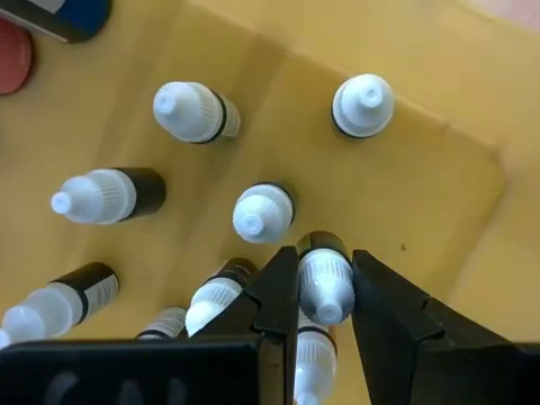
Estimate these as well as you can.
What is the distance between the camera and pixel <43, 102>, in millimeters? Roughly 154 mm.
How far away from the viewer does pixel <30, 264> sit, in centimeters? Roughly 16.5 cm.
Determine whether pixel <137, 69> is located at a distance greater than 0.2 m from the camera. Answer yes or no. No.
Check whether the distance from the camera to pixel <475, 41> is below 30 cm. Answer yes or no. Yes.
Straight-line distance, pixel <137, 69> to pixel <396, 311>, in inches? Roughly 5.2 in.
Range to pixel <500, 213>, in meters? Roughly 0.132 m.
